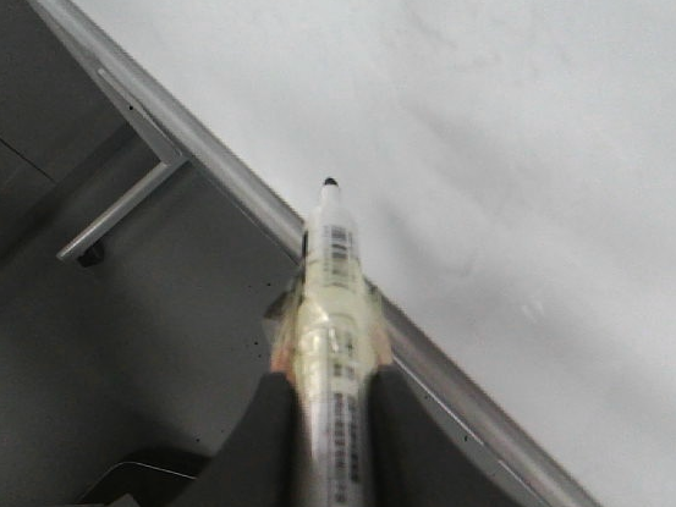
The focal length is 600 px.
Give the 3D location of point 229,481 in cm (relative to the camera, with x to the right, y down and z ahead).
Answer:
(-1.4, 2.9, 7.6)

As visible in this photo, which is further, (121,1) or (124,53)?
(124,53)

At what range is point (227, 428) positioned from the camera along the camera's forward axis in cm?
111.5

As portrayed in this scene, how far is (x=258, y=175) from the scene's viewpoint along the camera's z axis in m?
0.293

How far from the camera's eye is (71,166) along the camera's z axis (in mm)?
1204

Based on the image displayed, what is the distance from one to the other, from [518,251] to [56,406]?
1195mm

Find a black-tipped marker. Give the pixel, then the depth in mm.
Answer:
[336,292], 124 mm

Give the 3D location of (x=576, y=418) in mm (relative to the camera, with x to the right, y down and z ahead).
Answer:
(88, 61, 224)

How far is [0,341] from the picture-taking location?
48.88 inches

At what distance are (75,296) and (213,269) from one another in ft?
0.984

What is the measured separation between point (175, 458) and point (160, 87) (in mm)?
946

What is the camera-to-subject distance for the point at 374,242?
25.7 cm

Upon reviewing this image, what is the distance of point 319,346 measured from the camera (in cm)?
11.3

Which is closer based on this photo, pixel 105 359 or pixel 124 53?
pixel 124 53

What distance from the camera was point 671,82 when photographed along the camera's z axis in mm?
157

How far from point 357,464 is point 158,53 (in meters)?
0.266

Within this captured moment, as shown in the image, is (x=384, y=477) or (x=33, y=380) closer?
(x=384, y=477)

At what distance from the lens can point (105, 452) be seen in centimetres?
114.1
